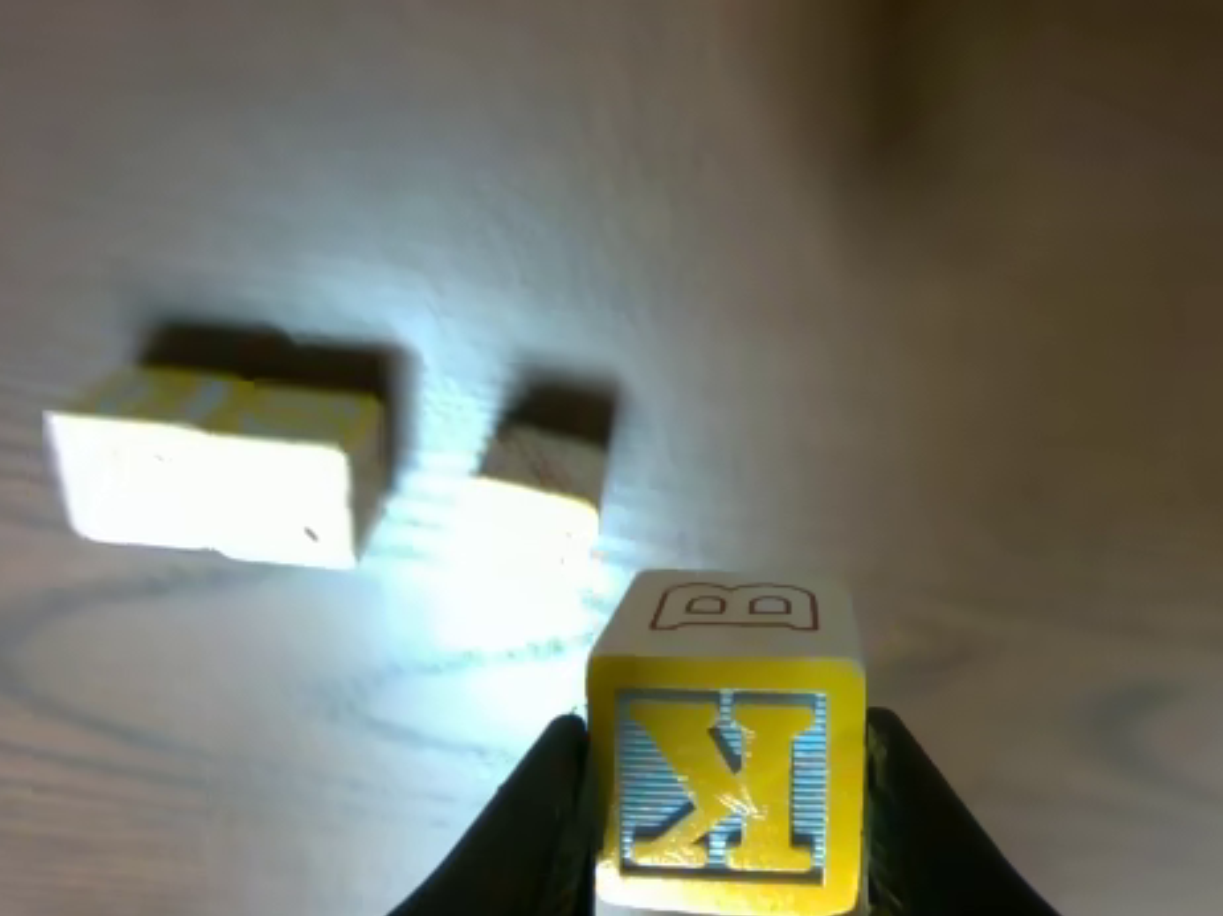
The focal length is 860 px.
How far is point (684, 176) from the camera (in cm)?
19.1
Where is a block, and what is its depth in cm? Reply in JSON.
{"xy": [210, 461], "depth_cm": 18.4}
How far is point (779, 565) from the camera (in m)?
0.240
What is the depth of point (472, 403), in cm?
21.3
